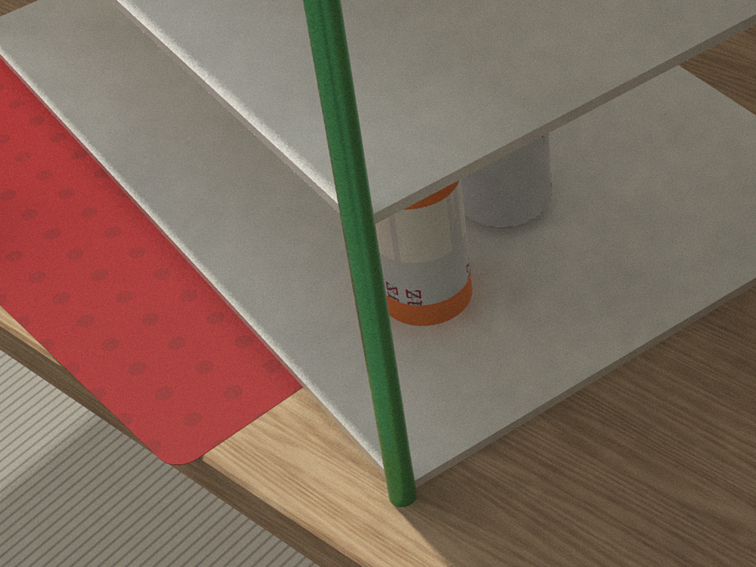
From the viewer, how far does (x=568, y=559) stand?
724mm

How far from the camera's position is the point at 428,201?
0.779 meters

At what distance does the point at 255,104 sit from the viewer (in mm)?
711

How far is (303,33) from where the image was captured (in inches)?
29.39

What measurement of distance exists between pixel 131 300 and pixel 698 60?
0.372 m

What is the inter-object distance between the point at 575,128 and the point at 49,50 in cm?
35.8

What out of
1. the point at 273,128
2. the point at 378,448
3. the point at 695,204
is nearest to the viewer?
the point at 273,128

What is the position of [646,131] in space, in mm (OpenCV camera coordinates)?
(154, -87, 929)

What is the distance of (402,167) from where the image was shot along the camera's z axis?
66.7 centimetres

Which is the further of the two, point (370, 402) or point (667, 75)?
point (667, 75)

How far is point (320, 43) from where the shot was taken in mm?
579

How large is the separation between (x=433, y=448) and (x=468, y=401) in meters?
0.034

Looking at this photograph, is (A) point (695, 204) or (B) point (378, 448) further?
(A) point (695, 204)

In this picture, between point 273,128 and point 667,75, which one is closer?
point 273,128

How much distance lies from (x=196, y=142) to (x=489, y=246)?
0.676 ft

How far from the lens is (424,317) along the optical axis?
830mm

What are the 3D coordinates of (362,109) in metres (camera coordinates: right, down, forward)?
(-0.007, -0.075, 0.699)

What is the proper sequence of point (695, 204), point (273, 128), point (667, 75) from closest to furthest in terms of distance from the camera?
1. point (273, 128)
2. point (695, 204)
3. point (667, 75)

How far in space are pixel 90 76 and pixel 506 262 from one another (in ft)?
1.077

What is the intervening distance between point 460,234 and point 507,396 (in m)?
0.084

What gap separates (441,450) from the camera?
0.772 meters

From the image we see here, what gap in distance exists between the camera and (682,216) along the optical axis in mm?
873

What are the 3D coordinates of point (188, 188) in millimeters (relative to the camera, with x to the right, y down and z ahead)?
(-110, -55, 940)
